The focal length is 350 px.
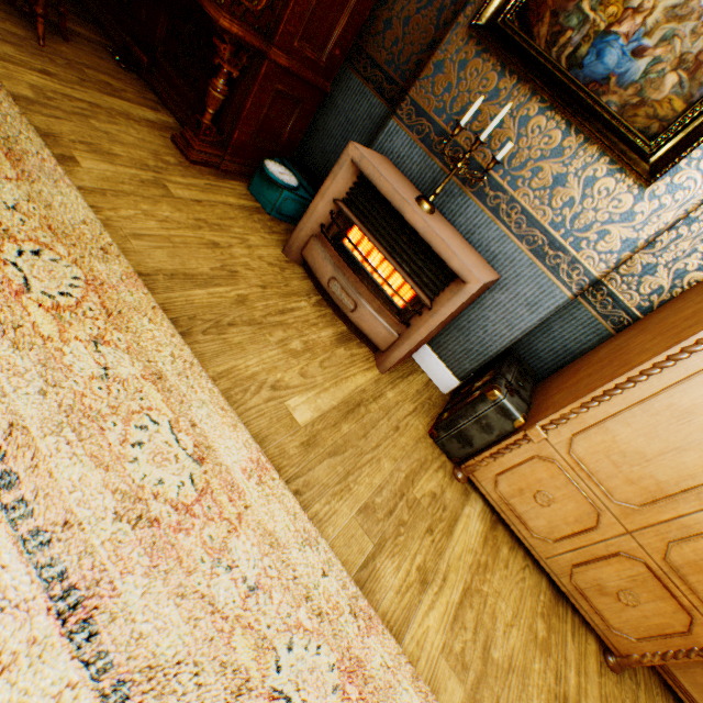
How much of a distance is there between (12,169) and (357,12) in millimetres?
2473

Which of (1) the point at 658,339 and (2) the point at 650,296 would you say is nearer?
(1) the point at 658,339

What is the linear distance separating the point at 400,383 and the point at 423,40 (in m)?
2.53

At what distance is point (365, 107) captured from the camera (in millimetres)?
2930

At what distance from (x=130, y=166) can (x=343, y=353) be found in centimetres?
178

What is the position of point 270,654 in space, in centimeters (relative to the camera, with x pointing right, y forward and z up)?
(-24, 106, -92)

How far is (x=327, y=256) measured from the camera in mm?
2467

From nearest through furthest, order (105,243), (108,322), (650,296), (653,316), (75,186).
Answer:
(108,322), (105,243), (75,186), (653,316), (650,296)

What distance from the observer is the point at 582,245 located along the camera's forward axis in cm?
211

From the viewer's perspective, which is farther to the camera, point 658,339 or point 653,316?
point 653,316

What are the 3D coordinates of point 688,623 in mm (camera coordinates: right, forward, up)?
(1690, 1765, -1365)

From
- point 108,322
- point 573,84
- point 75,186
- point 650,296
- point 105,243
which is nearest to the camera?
point 108,322

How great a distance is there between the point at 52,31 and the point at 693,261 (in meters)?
4.72

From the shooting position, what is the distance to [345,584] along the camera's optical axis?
52.7 inches

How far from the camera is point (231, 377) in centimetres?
167

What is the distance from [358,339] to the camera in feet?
8.34

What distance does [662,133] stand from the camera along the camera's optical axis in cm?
179

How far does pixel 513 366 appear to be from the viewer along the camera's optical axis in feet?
7.97

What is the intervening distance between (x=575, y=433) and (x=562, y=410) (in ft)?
0.43

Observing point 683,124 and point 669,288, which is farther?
point 669,288

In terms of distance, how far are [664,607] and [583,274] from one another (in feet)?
6.00

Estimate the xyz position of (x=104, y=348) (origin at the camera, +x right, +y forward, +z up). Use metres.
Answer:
(-0.94, 1.34, 0.01)

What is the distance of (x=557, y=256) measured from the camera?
219 cm
